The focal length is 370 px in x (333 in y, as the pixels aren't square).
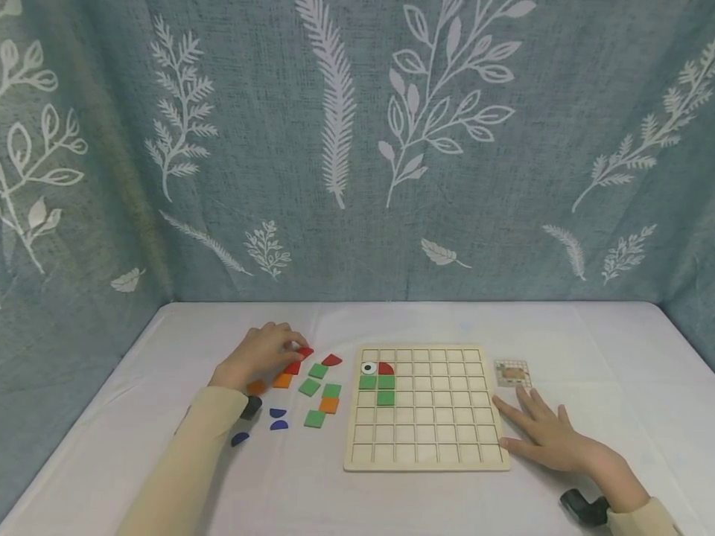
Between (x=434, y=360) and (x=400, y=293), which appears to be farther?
(x=400, y=293)

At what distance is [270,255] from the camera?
65.3cm

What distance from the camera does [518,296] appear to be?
70.2 centimetres

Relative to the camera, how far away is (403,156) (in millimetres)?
512

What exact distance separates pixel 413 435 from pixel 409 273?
11.96 inches

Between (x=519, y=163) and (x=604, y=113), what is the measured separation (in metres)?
0.119

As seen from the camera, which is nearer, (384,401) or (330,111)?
(330,111)

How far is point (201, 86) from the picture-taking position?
461 mm

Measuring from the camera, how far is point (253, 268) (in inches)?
26.89

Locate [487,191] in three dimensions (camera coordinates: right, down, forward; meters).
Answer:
(0.196, -0.129, 0.539)

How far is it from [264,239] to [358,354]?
0.265 metres

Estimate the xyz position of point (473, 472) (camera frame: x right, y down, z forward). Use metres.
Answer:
(0.153, 0.299, 0.472)

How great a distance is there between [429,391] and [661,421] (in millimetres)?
342

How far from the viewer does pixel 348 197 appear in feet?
1.806

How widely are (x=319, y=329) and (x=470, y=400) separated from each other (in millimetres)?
297

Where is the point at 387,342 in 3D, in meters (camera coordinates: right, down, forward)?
(0.053, 0.147, 0.649)

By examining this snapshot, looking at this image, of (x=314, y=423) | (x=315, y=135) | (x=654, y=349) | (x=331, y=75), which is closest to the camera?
(x=331, y=75)

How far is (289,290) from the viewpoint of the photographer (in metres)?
0.717

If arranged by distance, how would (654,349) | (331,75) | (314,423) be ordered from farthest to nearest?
(654,349), (314,423), (331,75)

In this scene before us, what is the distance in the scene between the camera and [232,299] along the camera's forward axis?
0.759m

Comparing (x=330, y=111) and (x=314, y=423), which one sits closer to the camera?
(x=330, y=111)

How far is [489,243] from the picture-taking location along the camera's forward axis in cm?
60.7

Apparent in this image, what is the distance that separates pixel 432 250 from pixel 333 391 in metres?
0.304
